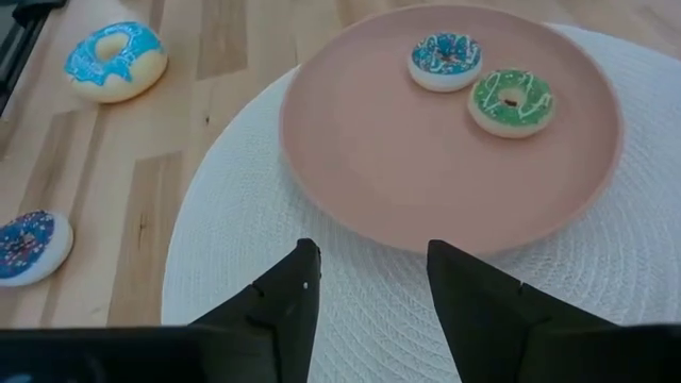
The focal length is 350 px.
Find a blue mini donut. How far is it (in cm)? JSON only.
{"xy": [446, 57], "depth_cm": 23.2}
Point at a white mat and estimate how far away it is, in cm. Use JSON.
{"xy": [246, 267], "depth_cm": 20.0}
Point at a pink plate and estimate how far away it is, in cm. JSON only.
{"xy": [447, 150], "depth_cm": 21.5}
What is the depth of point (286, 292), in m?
0.071
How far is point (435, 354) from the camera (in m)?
0.165
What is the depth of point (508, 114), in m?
0.205
